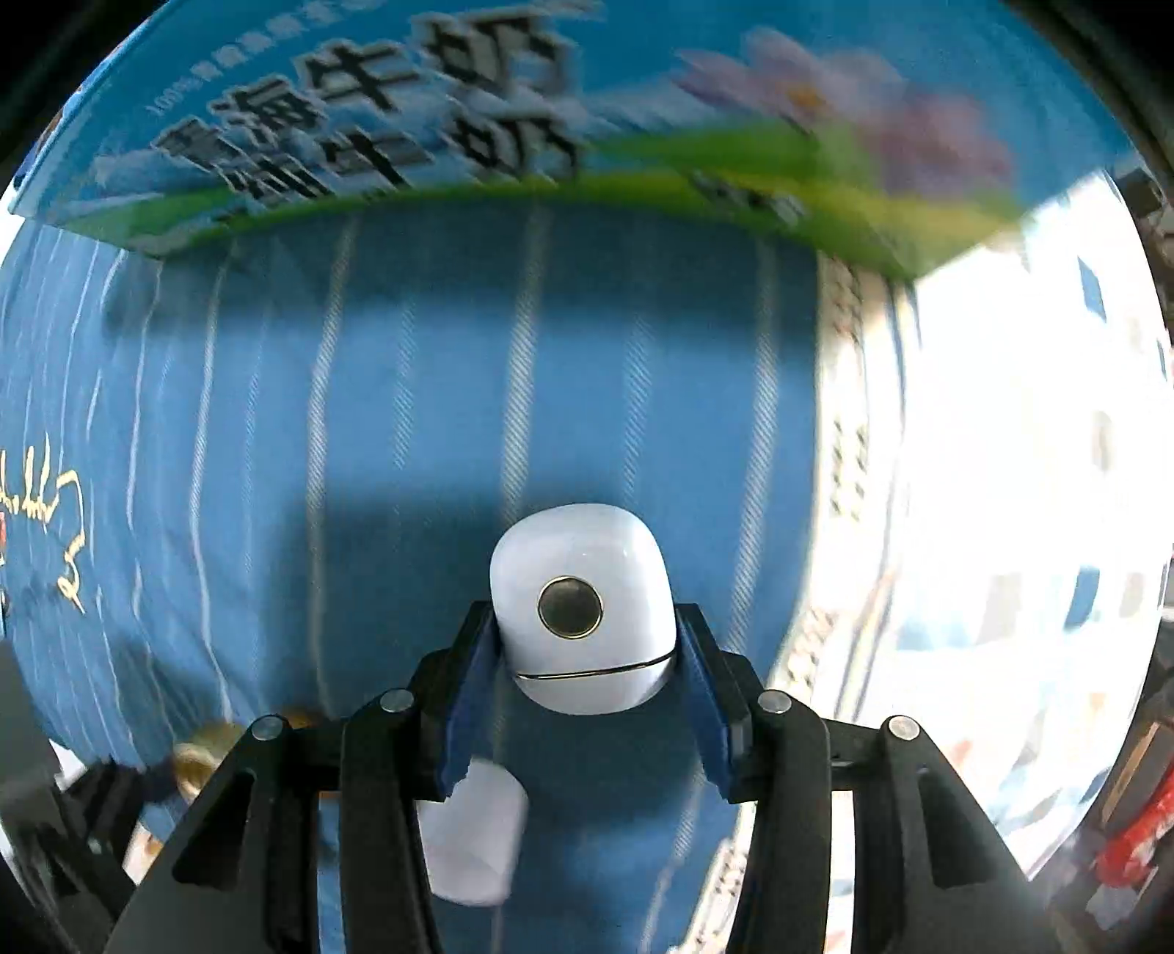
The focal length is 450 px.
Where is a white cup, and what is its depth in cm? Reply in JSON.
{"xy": [473, 837], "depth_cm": 9.8}
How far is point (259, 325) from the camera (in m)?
0.117
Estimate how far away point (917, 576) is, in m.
0.108
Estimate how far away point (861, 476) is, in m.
0.108
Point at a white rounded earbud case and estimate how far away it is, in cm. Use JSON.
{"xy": [583, 624], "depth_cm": 9.3}
